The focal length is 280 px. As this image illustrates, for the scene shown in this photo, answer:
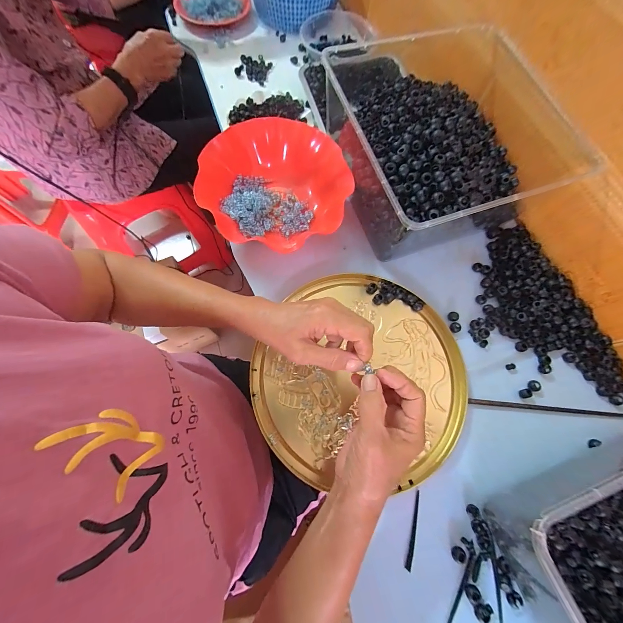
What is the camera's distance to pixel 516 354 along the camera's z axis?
425mm

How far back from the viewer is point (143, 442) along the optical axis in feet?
0.635

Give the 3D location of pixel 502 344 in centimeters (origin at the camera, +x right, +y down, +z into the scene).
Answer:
(29.2, 5.0, 42.8)

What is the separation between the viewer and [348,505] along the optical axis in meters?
0.258

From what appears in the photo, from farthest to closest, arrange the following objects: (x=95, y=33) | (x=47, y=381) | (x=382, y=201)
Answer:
1. (x=95, y=33)
2. (x=382, y=201)
3. (x=47, y=381)

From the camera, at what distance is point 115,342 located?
213 millimetres

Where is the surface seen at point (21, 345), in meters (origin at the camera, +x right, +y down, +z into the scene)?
(-0.168, 0.020, 0.162)

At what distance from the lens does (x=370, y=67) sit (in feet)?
2.091

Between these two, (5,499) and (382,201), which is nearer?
(5,499)

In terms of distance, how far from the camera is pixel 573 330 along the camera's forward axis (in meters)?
0.421

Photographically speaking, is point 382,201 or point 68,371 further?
point 382,201

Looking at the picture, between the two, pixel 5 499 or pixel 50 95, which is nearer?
pixel 5 499

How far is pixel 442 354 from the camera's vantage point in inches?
16.41

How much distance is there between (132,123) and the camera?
0.669m

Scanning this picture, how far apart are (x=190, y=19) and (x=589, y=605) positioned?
50.54 inches

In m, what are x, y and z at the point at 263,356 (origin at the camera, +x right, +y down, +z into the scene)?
(-0.068, 0.065, 0.399)

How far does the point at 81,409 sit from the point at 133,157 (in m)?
0.709

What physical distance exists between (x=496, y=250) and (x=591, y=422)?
0.921 ft

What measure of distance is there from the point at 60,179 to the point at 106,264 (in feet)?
1.622

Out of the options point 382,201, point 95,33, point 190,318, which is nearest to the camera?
point 190,318

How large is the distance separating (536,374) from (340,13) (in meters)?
0.919

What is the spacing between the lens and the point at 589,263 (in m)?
0.415

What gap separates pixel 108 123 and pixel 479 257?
0.830 m
